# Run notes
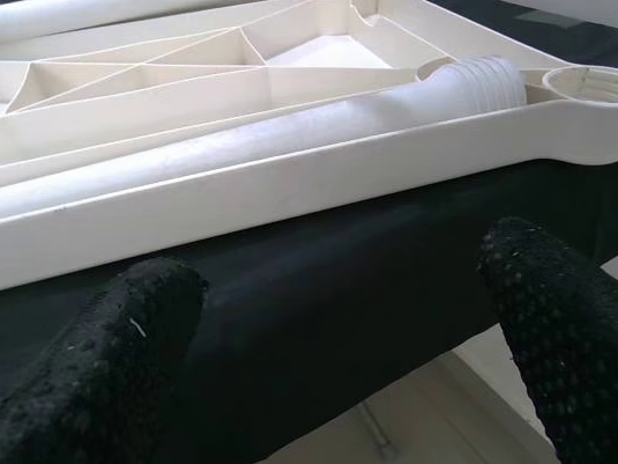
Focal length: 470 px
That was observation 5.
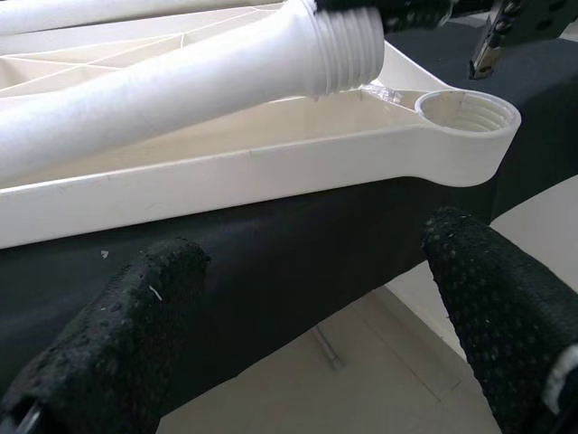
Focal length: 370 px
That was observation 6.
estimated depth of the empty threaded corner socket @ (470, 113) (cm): 24
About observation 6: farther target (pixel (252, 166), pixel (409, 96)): pixel (409, 96)
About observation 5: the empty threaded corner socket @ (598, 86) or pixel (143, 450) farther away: empty threaded corner socket @ (598, 86)
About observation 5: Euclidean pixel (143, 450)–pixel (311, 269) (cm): 14
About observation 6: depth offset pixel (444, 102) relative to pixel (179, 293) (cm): 15
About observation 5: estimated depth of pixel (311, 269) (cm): 21
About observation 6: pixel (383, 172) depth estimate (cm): 23
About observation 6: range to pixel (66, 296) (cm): 19
